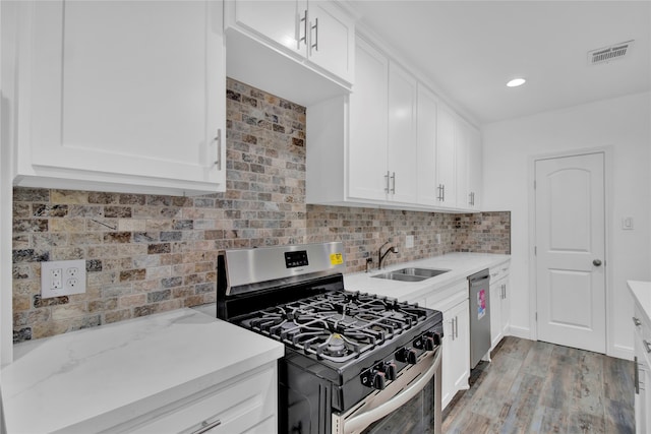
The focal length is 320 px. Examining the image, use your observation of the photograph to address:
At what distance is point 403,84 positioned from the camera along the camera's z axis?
7.52ft

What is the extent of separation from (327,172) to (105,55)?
118 centimetres

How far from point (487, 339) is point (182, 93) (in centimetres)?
302

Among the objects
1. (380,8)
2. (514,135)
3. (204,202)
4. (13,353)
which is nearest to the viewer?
(13,353)

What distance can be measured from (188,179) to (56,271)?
542 millimetres

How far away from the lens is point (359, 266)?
2.43 meters

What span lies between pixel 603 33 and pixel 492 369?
2.68 m

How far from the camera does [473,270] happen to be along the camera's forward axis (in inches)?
102

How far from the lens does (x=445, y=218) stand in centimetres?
390

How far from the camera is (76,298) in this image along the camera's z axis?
1.12m

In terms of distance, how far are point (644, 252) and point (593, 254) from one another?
369 mm

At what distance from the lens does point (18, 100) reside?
78 centimetres

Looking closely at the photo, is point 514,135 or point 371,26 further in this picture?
point 514,135

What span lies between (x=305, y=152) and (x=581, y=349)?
3.54 metres

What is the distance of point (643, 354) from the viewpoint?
1.48 meters

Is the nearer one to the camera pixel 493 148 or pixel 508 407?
pixel 508 407

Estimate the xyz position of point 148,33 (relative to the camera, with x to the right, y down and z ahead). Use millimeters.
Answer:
(-556, -577, 989)

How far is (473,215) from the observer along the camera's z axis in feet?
13.3

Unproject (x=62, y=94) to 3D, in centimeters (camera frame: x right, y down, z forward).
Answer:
(-69, -32, 83)

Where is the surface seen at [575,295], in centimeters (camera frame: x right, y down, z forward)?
(263, 83, 333)

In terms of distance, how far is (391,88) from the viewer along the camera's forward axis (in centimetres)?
216

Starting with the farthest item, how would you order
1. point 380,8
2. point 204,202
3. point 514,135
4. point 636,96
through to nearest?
point 514,135
point 636,96
point 380,8
point 204,202

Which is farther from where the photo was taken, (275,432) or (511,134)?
(511,134)
